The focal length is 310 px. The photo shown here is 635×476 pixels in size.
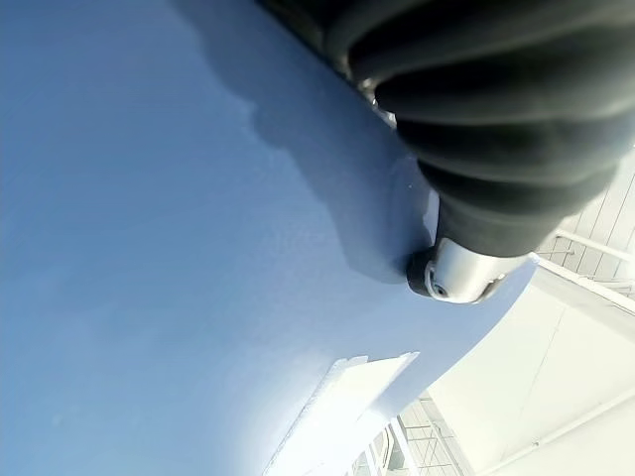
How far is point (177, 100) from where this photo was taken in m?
0.063

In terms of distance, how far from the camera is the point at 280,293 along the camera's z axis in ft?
0.358

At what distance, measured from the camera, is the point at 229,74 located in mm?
65

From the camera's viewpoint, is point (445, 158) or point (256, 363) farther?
point (256, 363)

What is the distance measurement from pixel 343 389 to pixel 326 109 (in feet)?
0.474

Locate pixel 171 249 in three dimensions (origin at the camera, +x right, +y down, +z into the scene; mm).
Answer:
(-40, -2, 81)

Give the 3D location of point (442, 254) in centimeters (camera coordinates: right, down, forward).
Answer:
(3.7, -0.1, 9.8)

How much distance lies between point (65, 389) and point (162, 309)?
1.41 inches

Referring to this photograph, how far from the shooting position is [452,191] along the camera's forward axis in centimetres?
7.3

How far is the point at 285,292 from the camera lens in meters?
0.110

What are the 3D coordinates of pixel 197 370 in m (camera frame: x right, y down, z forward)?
(-0.045, 0.040, 0.110)

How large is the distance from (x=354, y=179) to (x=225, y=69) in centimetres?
4.4

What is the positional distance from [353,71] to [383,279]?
82 mm

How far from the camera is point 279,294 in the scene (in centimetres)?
10.9

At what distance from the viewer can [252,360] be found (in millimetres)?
121

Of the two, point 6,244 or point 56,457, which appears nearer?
point 6,244

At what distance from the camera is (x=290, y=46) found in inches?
2.61

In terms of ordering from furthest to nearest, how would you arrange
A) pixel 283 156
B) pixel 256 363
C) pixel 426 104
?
pixel 256 363 > pixel 283 156 > pixel 426 104

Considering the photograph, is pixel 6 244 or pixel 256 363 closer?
pixel 6 244

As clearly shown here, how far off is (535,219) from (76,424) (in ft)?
0.460

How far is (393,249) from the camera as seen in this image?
4.76 inches

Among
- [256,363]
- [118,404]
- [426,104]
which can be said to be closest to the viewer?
[426,104]
